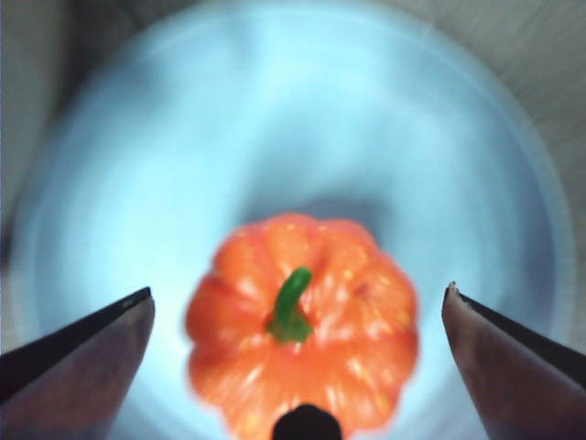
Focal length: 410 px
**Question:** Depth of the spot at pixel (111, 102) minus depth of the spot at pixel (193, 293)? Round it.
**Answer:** 3 centimetres

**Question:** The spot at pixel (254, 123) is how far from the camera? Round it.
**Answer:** 17 centimetres

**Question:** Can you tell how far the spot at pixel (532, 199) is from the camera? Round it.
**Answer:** 15 centimetres

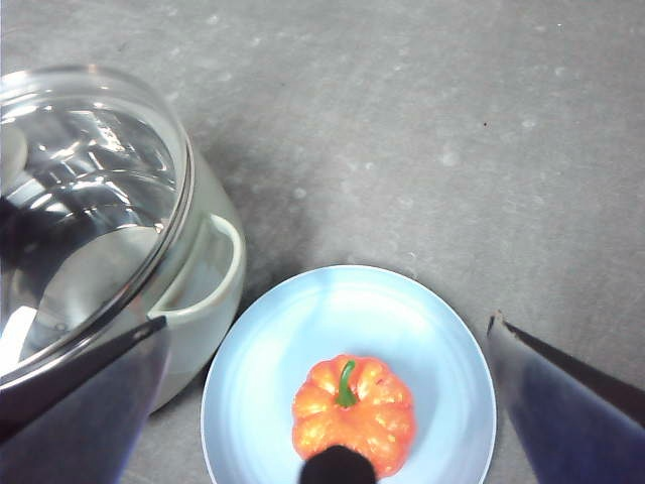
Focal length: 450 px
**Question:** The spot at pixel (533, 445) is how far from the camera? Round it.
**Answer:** 11 centimetres

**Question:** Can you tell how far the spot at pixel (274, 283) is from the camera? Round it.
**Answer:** 39 centimetres

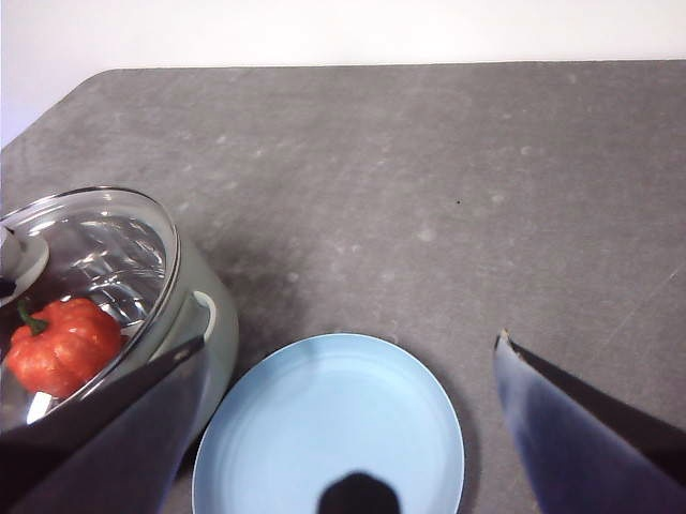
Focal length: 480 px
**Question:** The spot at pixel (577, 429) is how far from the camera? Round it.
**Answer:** 9 centimetres

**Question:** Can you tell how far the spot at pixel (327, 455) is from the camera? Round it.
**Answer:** 37 centimetres

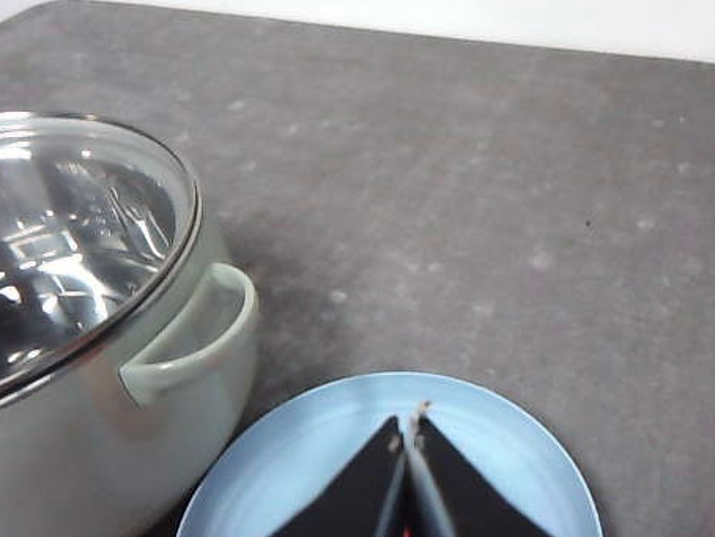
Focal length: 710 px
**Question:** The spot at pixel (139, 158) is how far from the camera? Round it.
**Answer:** 41 centimetres

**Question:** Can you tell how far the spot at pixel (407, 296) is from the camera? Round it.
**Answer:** 49 centimetres

